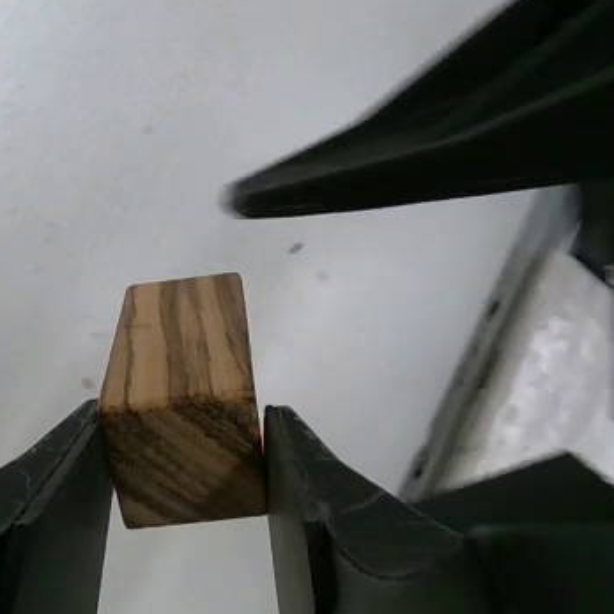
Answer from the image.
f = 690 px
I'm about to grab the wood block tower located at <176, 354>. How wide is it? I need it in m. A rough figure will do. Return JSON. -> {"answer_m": 0.03}
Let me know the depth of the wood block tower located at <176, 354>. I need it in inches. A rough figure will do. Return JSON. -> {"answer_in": 6}
